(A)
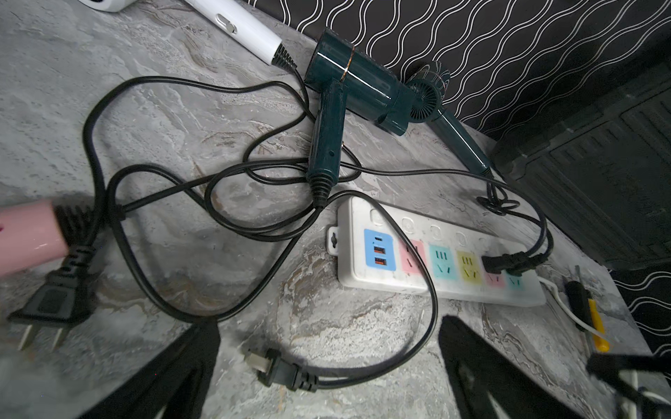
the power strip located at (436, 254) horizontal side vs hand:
right
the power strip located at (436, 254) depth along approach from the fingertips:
14 centimeters
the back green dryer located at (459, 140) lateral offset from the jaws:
22 centimeters right
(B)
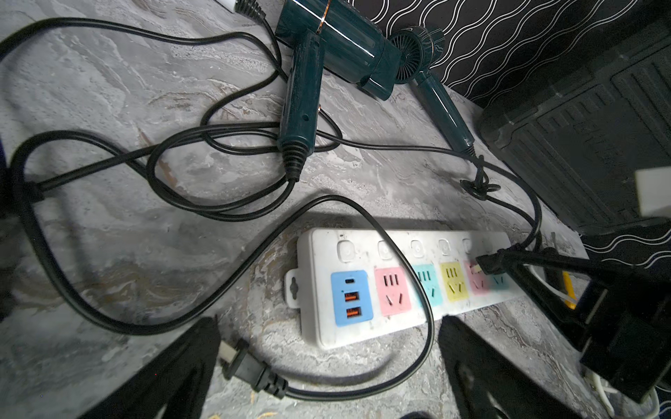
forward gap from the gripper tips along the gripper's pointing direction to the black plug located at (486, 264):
13 centimeters
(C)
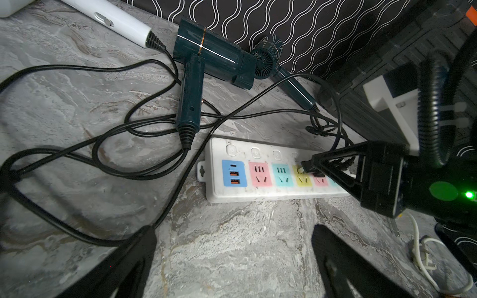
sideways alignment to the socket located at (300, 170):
11 centimeters right
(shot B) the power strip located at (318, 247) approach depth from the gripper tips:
8 centimeters
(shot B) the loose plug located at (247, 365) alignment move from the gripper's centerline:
5 centimeters left; 5 centimeters down
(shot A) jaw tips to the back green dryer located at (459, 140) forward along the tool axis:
33 centimeters
